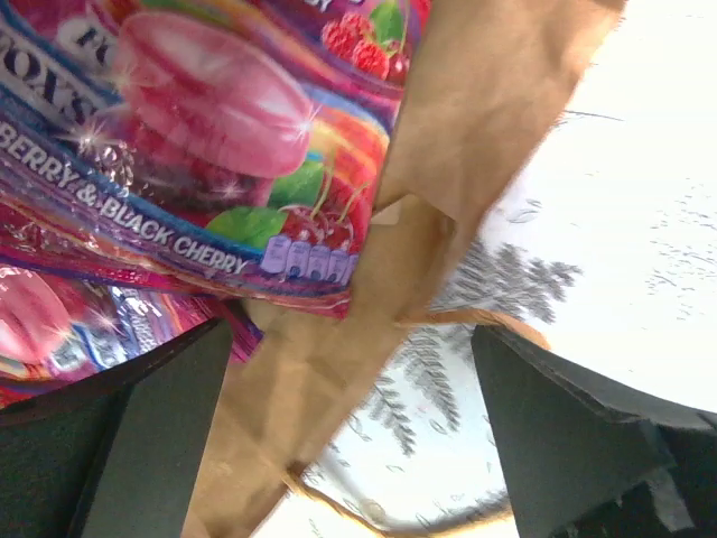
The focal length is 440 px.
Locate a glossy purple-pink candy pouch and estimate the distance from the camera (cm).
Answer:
[202,135], 10.8 cm

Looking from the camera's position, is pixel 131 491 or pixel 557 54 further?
pixel 557 54

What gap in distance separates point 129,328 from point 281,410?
6.2cm

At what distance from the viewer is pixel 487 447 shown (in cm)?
14.6

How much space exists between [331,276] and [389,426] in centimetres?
6.0

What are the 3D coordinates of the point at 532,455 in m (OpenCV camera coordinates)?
(0.042, 0.044, 0.105)

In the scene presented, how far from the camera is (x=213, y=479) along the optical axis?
167 millimetres

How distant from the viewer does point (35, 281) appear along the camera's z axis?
5.36 inches

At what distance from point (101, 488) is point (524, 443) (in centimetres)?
9.4

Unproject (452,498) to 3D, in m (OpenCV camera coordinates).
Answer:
(0.031, 0.077, 0.149)

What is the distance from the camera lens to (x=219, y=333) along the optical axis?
14.1cm

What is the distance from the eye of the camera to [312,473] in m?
0.164

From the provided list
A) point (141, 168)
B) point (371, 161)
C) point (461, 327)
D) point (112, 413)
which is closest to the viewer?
point (112, 413)

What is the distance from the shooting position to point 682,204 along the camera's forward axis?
0.436 feet

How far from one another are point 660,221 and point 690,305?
2.7 cm

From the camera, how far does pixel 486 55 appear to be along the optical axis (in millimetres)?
153

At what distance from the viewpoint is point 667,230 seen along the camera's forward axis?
0.134 m

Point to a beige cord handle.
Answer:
(397, 537)

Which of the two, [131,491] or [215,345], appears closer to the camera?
[131,491]
